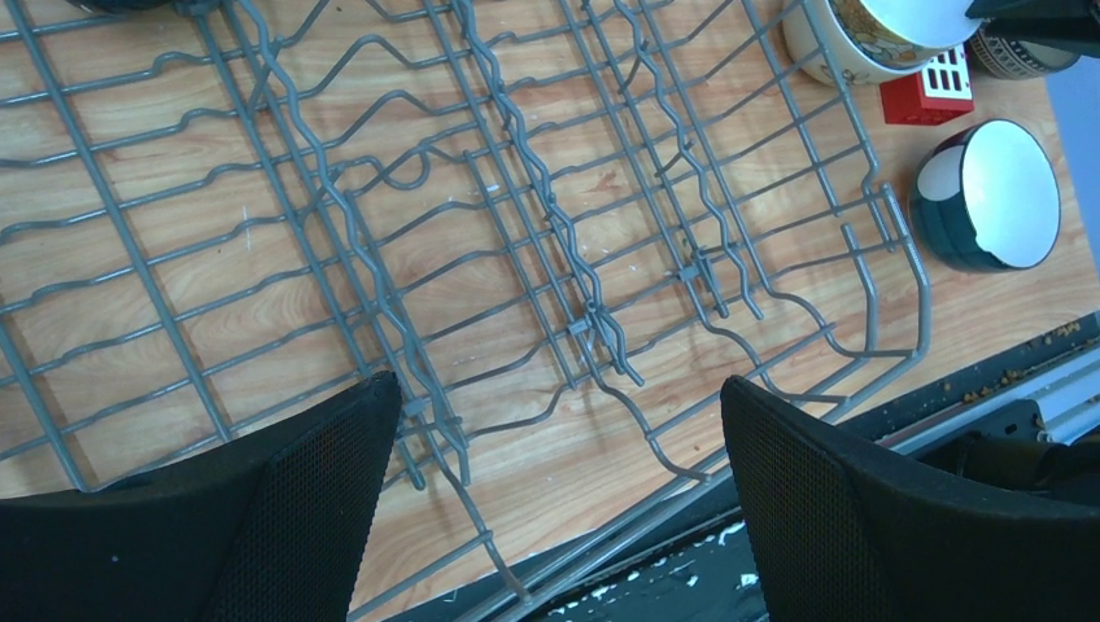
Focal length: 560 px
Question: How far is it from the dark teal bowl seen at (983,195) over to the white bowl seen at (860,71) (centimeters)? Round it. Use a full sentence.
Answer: The estimated distance from the white bowl seen at (860,71) to the dark teal bowl seen at (983,195) is 13 cm.

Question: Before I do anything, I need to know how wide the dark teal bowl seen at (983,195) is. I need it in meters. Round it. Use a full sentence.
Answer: The real-world width of the dark teal bowl seen at (983,195) is close to 0.12 m.

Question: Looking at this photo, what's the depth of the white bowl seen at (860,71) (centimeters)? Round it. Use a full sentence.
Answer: The camera sees the white bowl seen at (860,71) at a depth of 38 cm.

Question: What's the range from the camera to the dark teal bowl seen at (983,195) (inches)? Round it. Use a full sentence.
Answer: The depth of the dark teal bowl seen at (983,195) is 16 in.

